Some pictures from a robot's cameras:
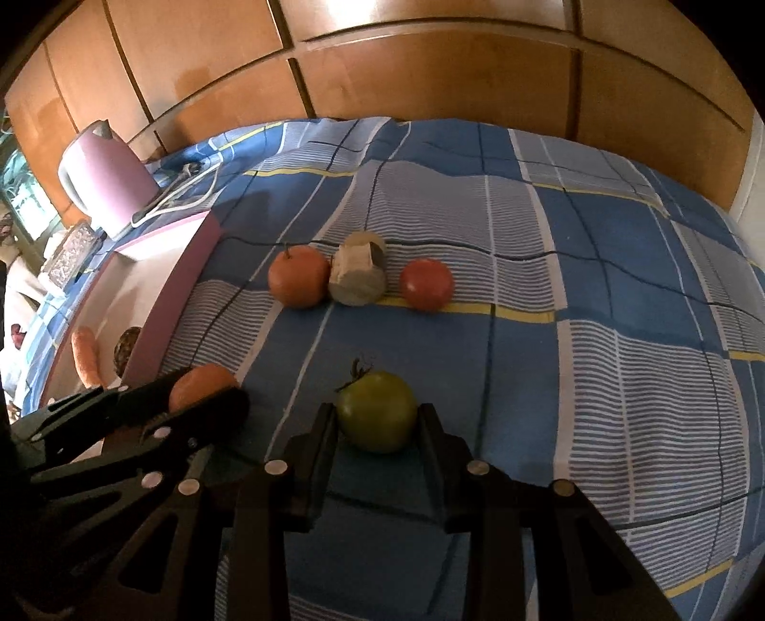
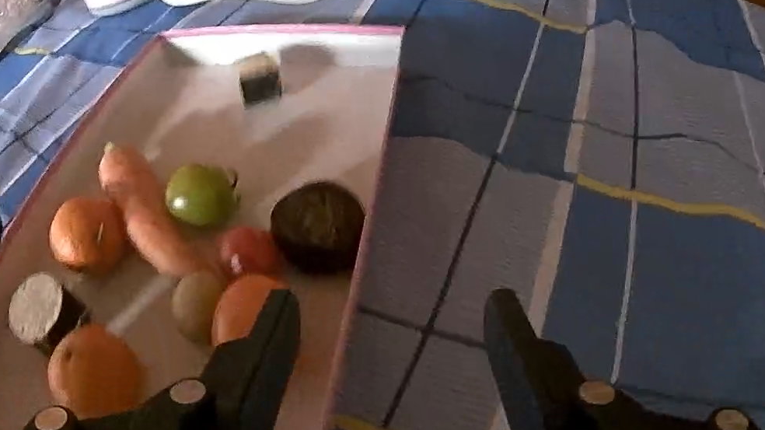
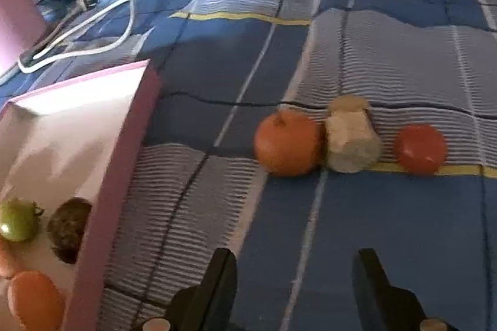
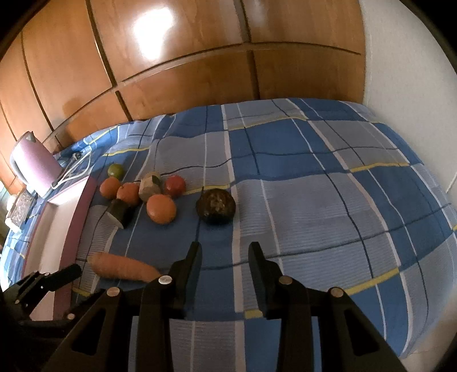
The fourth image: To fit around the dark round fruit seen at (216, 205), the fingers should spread 43 mm.
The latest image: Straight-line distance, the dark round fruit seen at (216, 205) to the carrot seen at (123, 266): 118 mm.
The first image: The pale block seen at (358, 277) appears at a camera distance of 155 mm.
